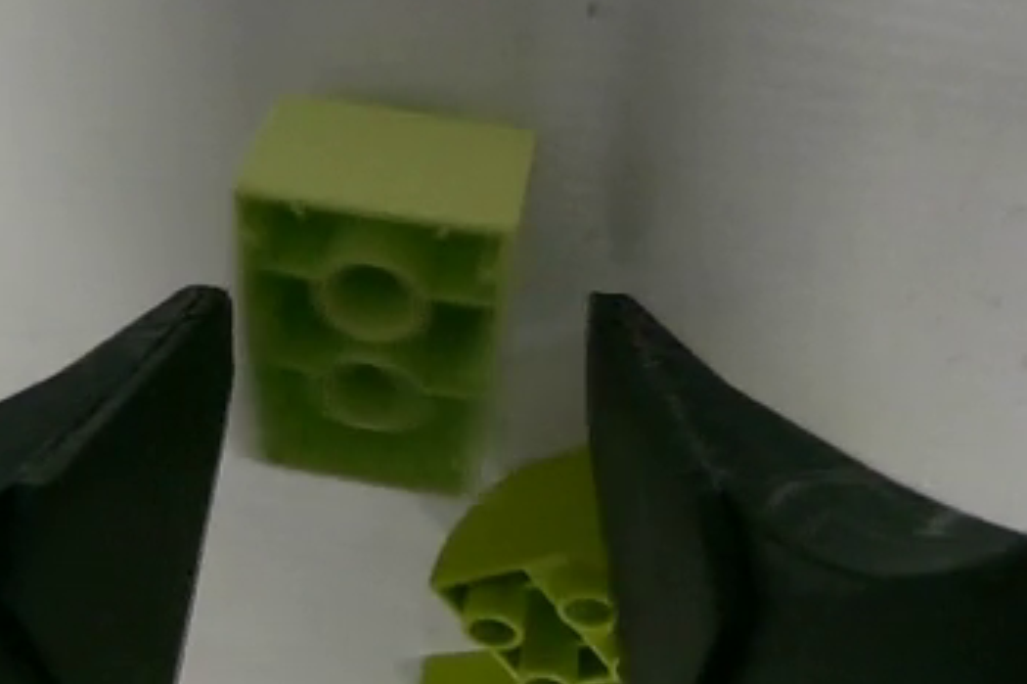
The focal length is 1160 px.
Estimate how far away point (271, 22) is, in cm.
13.8
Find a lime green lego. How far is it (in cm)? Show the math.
Position in the image: (379, 212)
Edges: (241, 270), (501, 315)
Size in pixels = sqrt((501 - 241)^2 + (315 - 270)^2) = 264 px
Real size ≈ 3.0 cm
Depth = focal length * real size / size in pixels = 1160 * 3.0 / 264 = 13.2 cm
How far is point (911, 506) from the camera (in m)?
0.080
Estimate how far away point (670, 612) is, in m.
0.083
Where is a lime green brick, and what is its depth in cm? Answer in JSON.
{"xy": [520, 570], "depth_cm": 16.5}
